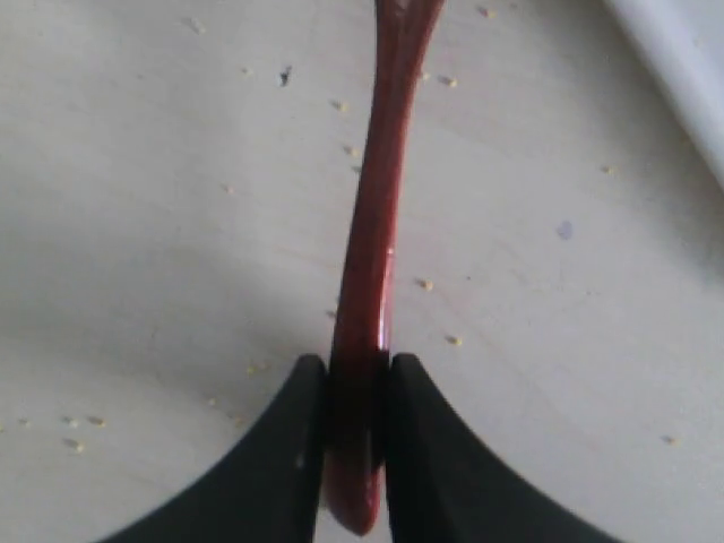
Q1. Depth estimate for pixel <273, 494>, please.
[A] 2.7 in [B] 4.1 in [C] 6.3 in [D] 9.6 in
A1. [A] 2.7 in

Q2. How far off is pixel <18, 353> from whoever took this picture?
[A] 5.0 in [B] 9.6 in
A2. [A] 5.0 in

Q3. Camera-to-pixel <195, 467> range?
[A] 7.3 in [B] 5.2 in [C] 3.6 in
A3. [B] 5.2 in

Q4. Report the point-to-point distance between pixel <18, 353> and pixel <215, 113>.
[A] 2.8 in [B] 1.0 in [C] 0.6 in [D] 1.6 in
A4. [A] 2.8 in

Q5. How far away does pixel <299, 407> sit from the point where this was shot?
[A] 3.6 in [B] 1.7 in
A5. [A] 3.6 in

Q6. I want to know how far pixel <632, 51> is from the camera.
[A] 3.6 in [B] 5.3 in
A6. [B] 5.3 in

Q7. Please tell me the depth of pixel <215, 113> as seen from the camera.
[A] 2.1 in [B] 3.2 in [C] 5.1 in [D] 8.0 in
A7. [C] 5.1 in

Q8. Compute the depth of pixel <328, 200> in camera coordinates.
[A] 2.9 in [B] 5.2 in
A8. [B] 5.2 in

